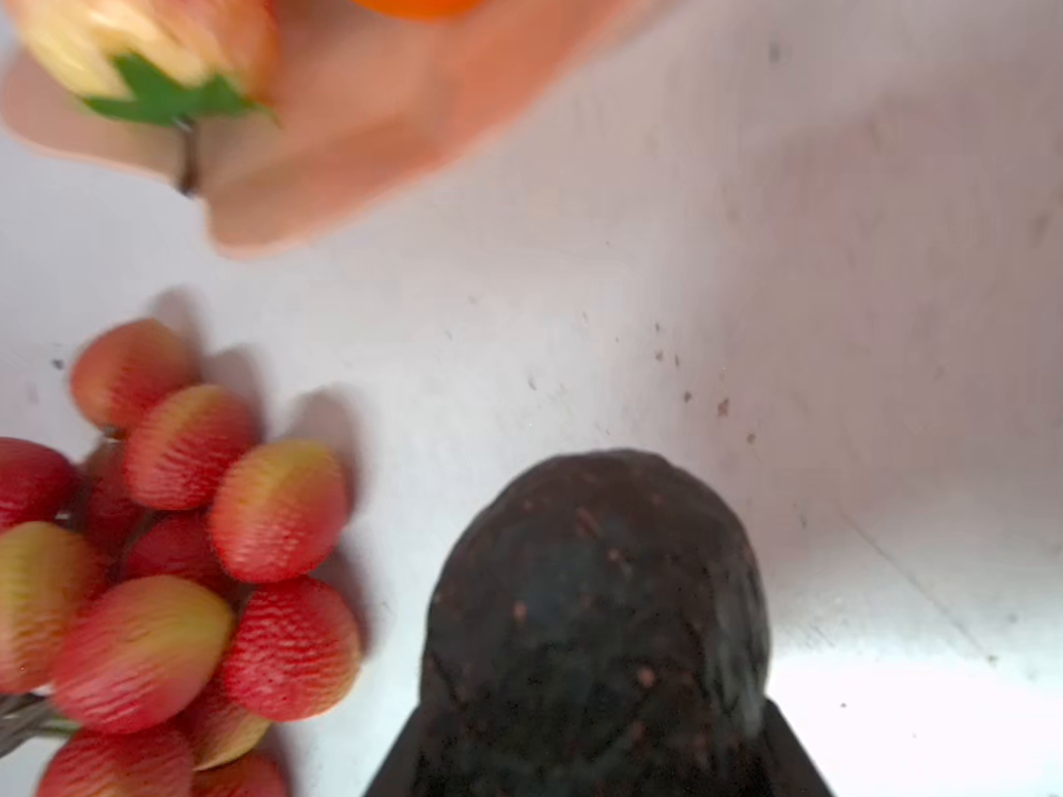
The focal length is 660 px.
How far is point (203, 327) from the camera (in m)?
0.247
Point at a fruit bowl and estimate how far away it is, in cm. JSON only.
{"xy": [390, 95], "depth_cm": 18.1}
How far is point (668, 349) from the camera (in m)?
0.174
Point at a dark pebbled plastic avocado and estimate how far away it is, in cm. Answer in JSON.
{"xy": [598, 627], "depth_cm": 7.5}
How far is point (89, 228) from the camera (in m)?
0.276
